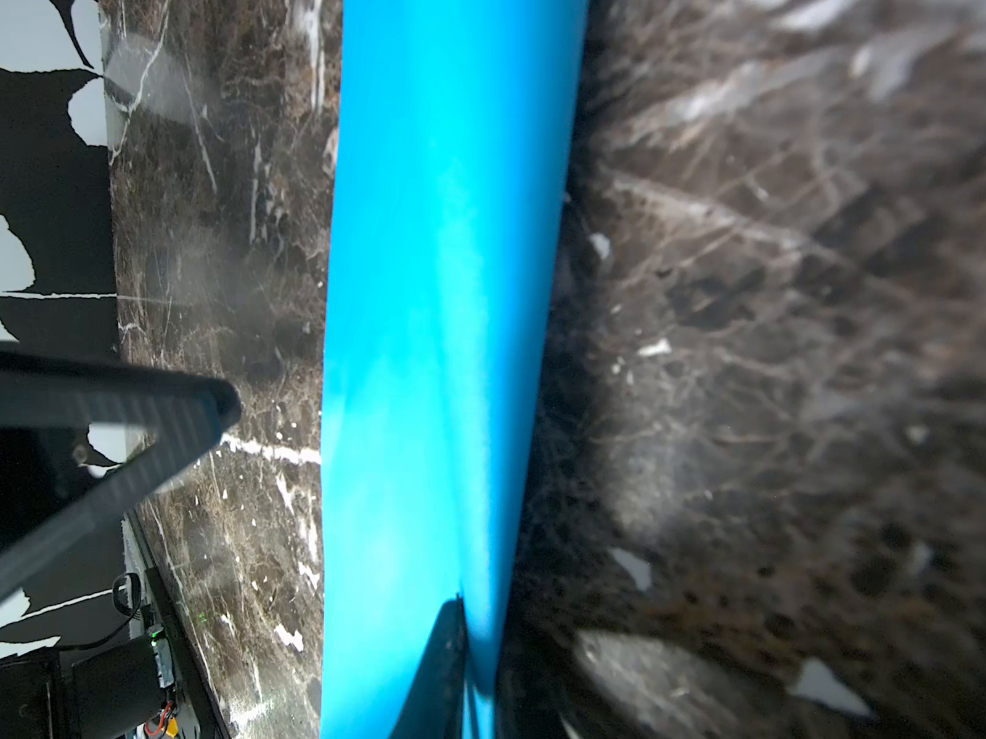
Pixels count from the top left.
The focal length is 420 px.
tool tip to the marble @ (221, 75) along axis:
16.9 cm
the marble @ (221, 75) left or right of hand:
Left
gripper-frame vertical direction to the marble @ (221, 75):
Up
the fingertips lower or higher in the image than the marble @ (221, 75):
Lower
